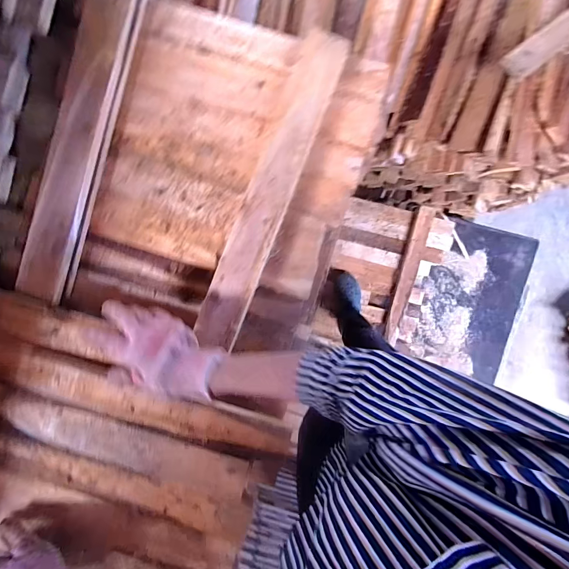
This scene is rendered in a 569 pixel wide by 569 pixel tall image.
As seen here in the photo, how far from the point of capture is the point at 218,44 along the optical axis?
1.791ft

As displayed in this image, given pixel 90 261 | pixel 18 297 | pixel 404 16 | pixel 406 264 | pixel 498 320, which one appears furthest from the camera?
pixel 498 320

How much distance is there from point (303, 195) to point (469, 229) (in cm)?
131.9

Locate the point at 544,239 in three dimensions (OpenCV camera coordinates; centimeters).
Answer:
(171.3, -27.9, 241.5)

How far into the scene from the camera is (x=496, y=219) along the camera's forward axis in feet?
7.96

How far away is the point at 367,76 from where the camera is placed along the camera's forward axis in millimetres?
558

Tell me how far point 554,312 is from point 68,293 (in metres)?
2.77

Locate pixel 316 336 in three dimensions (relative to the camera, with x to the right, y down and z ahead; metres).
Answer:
(0.111, 0.200, 1.225)

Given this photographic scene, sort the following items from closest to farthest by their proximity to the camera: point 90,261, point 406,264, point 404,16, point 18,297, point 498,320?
point 18,297
point 90,261
point 404,16
point 406,264
point 498,320

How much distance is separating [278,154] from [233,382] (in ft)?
1.10

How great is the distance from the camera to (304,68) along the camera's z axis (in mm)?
508

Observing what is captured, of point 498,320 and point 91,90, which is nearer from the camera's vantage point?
point 91,90

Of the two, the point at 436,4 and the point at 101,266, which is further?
the point at 436,4

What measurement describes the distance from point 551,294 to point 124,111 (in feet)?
8.87

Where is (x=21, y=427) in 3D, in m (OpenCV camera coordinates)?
(-0.387, 0.210, 0.430)

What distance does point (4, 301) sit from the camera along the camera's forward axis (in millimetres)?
439

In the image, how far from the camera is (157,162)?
1.740ft

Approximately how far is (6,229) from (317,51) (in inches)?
21.84

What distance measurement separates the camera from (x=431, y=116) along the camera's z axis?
977mm

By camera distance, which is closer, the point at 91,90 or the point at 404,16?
the point at 91,90

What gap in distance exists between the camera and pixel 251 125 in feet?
1.79

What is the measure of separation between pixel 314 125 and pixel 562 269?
2.54 meters

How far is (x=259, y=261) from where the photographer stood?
497 mm
